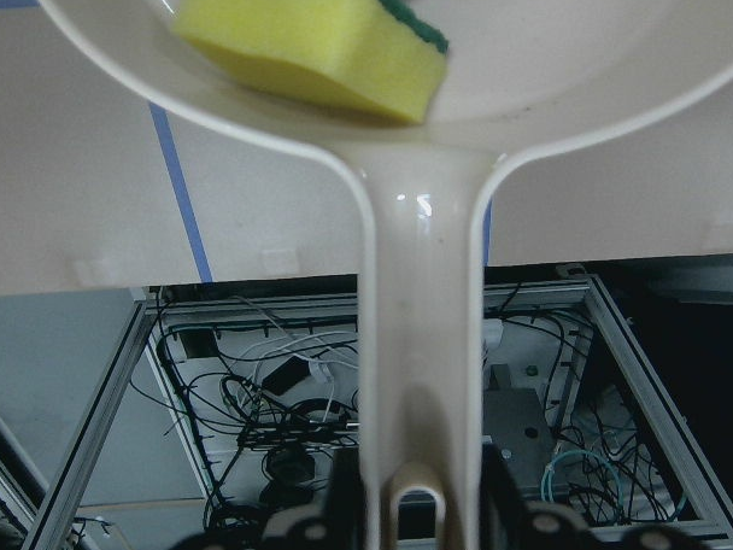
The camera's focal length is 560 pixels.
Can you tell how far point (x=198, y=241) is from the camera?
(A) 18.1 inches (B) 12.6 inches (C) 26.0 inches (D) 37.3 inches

A

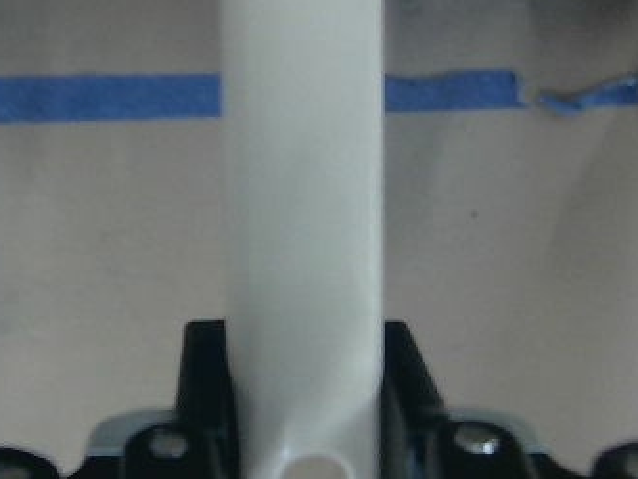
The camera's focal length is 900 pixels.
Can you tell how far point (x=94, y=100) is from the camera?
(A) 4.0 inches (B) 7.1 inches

B

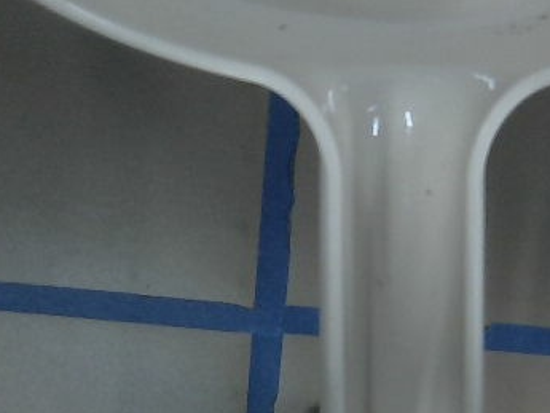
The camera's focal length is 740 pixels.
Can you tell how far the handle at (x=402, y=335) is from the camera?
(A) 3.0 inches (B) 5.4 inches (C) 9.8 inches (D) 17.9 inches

B

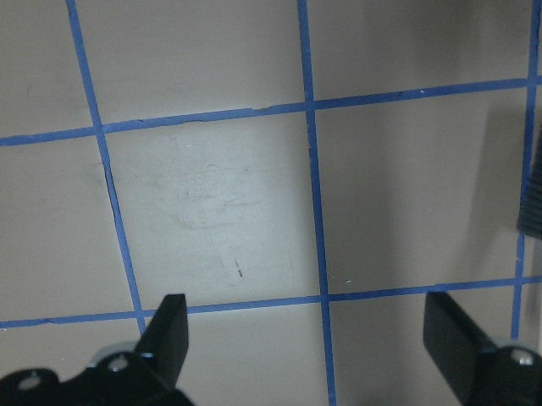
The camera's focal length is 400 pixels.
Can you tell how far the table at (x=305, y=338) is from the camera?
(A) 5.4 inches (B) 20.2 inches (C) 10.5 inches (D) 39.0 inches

B

